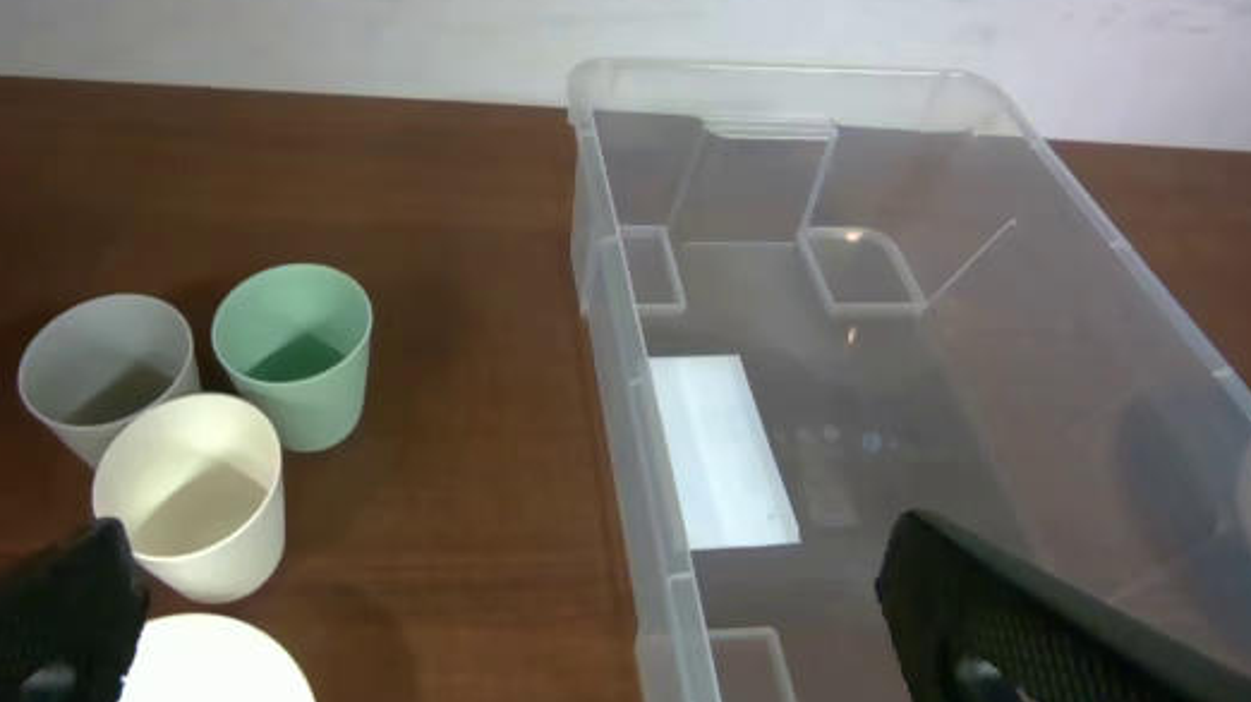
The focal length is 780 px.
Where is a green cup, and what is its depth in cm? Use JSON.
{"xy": [295, 315], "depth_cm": 42.4}
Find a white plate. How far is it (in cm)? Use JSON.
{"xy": [212, 664], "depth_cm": 32.5}
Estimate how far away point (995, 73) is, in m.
0.644
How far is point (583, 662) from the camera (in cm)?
36.8
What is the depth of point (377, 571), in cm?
38.8
